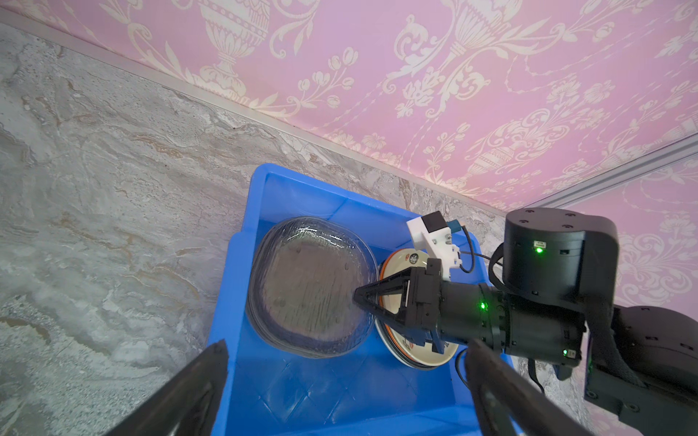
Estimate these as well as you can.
### Is 400 millimeters more than the distance from the fingertips to the blue plastic bin at (x=357, y=392)?
A. No
B. Yes
B

